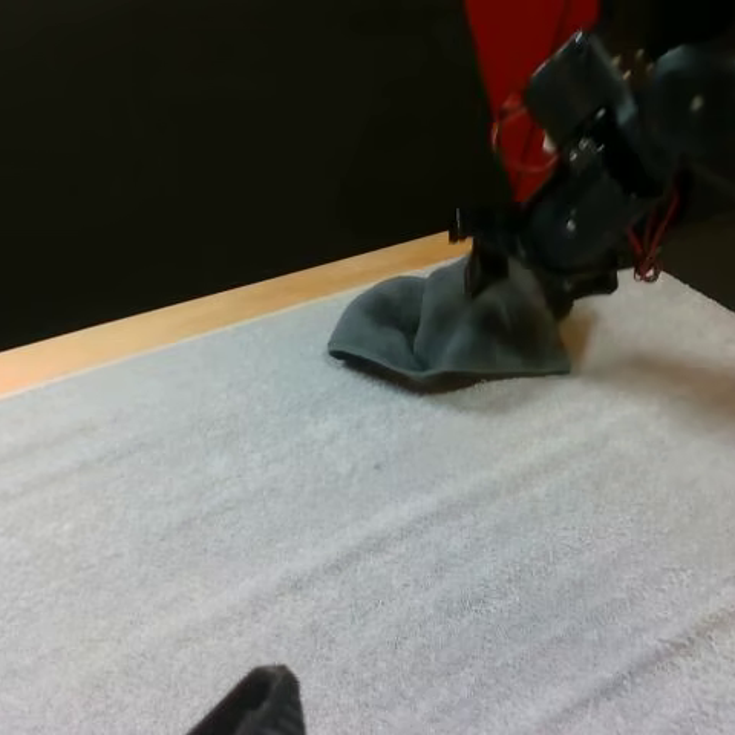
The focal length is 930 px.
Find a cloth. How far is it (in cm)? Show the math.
Location: (412, 329)
Edge pixels: (331, 339), (550, 311)
Size in the image = √((550 − 331)² + (339 − 311)²) = 221 px
Physical size ≈ 17.2 cm
Distance = focal length × physical size / size in the image = 930 × 17.2 / 221 = 72.4 cm
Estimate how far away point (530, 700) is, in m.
0.468
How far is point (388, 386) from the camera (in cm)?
69.7
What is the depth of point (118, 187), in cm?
94.9
